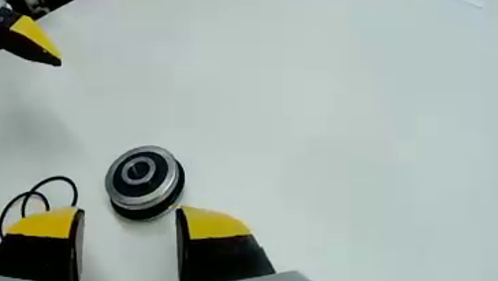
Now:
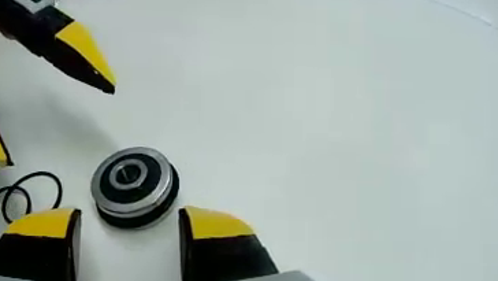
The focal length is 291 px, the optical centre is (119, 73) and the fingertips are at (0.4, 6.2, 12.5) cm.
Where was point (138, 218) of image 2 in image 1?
[148, 210]
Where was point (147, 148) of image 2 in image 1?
[154, 147]
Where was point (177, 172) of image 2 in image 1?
[182, 167]
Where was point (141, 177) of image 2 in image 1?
[150, 173]
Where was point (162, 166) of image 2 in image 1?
[168, 163]
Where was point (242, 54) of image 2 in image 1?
[234, 54]
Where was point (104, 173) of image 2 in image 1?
[117, 170]
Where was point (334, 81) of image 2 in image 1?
[322, 74]
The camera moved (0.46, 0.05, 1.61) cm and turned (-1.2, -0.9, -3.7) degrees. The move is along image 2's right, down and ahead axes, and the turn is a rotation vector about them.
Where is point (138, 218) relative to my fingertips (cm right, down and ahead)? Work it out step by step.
Same point in image 1: (148, 210)
Lens distortion: too large to triangulate
Estimated depth ≈ 12.3 cm
Right of the camera ≈ 0.9 cm
Down from the camera ≈ 6.7 cm
From the fingertips = (right, down, depth) − fingertips = (0.9, 6.7, 12.3) − (0.4, 6.2, 12.5) = (0.5, 0.5, -0.2) cm
If I closed now, would that point be between the fingertips? yes
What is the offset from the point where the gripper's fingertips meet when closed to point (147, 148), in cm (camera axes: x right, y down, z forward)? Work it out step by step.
Same point in image 1: (154, 147)
Lens distortion: small
With the camera's turn undone = (154, 147) rotated by (1.2, 0.9, 3.7) degrees = (154, 143)
Shift in x = 154 − 147 = 7 px, too small to triangulate
Estimated depth ≈ 14.9 cm
Right of the camera = (x − centre x) × depth / focal length = (147 − 119) × 14.9 / 291 = 1.4 cm
Down from the camera = (y − centre y) × depth / focal length = (148 − 73) × 14.9 / 291 = 3.8 cm
From the fingertips = (right, down, depth) − fingertips = (1.4, 3.8, 14.9) − (0.4, 6.2, 12.5) = (1.0, -2.4, 2.4) cm
If I closed now, would that point be between the fingertips? no
